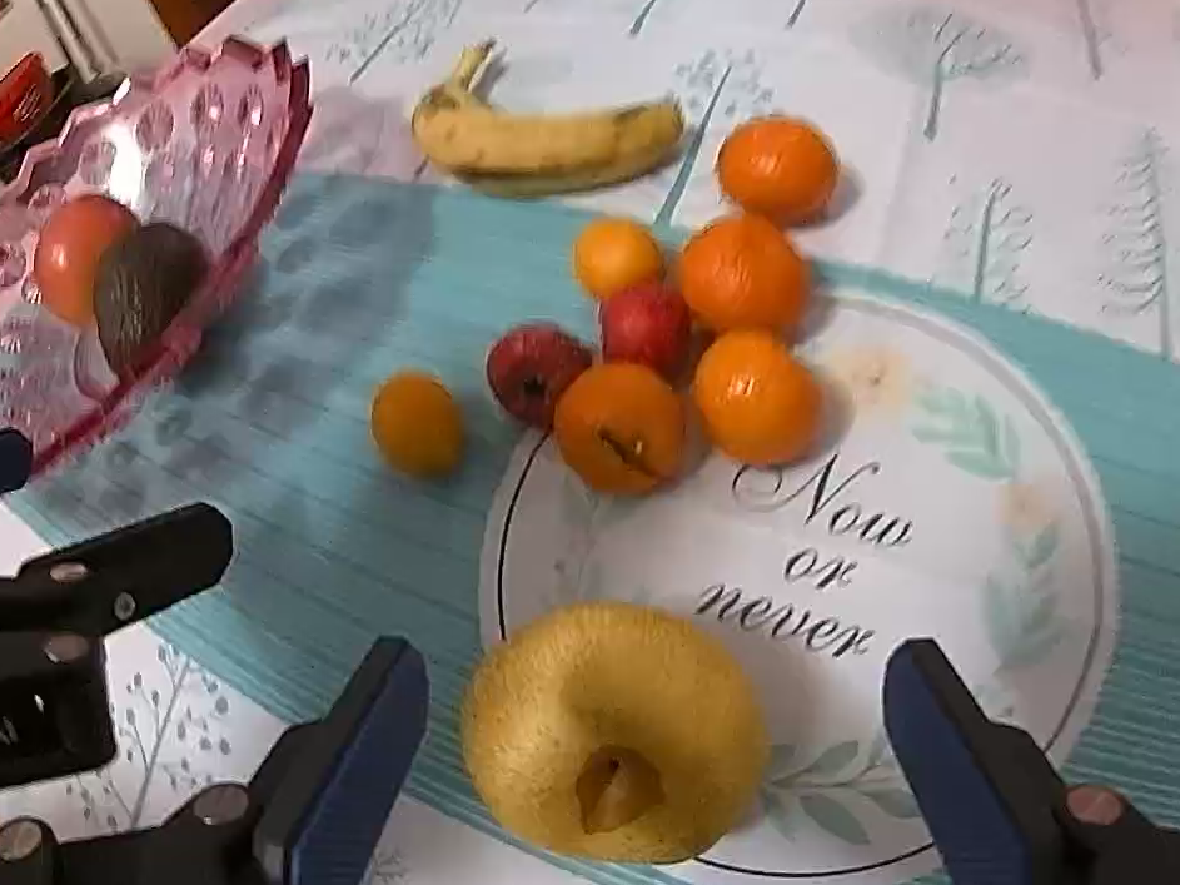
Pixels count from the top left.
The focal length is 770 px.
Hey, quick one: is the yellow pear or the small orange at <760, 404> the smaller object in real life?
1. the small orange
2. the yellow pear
1.
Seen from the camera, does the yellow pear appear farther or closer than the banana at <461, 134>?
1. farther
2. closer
2.
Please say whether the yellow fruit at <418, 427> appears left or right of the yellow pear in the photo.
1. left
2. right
1.
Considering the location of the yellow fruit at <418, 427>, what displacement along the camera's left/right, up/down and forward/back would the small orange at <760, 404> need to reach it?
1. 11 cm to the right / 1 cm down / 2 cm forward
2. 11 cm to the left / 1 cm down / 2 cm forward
2.
